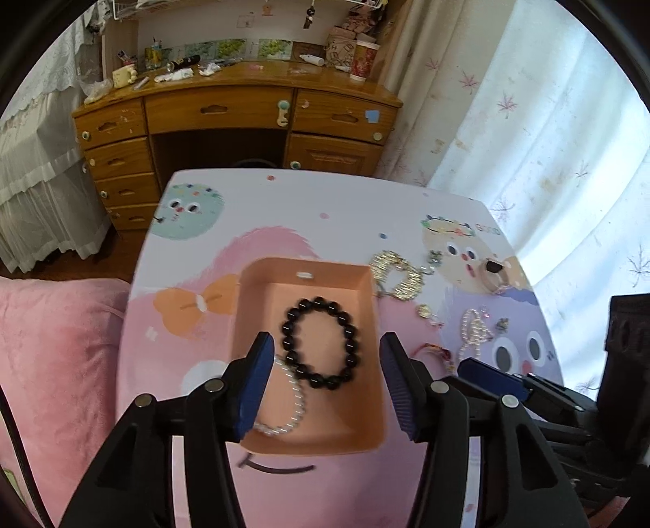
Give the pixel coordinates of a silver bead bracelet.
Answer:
(293, 406)

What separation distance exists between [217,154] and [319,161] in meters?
0.416

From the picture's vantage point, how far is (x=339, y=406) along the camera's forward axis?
21.2 cm

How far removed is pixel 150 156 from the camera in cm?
65.6

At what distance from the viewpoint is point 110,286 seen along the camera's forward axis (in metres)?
0.388

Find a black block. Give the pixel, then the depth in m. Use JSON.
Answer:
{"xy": [494, 265], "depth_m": 0.354}

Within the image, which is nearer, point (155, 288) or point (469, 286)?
point (155, 288)

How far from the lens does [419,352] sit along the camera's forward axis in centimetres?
26.2

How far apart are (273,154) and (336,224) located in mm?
678

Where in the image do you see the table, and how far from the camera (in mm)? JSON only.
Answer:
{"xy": [284, 202], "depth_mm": 349}

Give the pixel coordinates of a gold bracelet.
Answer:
[396, 273]

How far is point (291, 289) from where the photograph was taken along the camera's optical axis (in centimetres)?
27.1

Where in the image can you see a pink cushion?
[57,366]

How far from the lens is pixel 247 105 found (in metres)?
0.599

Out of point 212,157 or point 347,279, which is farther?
point 212,157

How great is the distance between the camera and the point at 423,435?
6.1cm

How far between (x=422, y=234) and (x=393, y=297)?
14.1cm

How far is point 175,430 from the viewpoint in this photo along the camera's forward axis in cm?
6.1

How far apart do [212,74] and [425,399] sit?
90.3 centimetres

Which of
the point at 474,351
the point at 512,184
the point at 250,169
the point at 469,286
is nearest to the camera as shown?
the point at 474,351

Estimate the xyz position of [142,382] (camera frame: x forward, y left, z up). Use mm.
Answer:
(182, 178, -105)

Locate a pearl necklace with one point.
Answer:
(473, 331)

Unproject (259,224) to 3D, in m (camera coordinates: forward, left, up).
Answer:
(0.317, 0.084, 0.067)
